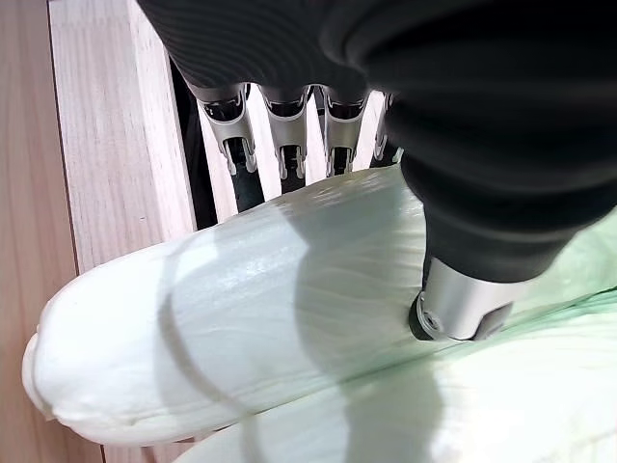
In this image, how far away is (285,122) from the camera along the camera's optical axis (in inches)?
5.15

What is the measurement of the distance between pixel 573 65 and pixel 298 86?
6.2 centimetres

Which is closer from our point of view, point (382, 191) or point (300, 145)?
point (382, 191)

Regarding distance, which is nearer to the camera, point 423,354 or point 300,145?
point 423,354

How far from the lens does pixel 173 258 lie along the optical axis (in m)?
0.111

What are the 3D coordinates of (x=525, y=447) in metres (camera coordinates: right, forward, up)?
(0.079, 0.112, -0.073)

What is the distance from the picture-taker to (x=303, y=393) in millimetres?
108

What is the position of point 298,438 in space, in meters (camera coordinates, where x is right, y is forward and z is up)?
(-0.006, 0.108, -0.067)

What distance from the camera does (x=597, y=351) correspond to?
4.97 inches

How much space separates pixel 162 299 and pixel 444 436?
113mm

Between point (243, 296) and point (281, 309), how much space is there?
14 mm

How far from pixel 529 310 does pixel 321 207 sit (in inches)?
3.92

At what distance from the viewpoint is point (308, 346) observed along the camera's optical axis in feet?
0.349

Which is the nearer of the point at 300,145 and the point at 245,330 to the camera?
the point at 245,330

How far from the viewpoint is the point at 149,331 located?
104 millimetres

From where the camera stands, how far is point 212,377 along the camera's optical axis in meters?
0.104

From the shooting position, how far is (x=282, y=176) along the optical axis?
16.6cm

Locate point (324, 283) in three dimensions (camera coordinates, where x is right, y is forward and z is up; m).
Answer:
(0.004, 0.109, -0.012)

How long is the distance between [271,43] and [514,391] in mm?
143

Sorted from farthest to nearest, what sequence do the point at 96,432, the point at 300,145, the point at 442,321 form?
the point at 300,145 > the point at 96,432 > the point at 442,321

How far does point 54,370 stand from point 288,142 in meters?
0.123

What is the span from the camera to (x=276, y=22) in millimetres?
57

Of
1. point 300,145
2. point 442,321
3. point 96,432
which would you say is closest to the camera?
point 442,321
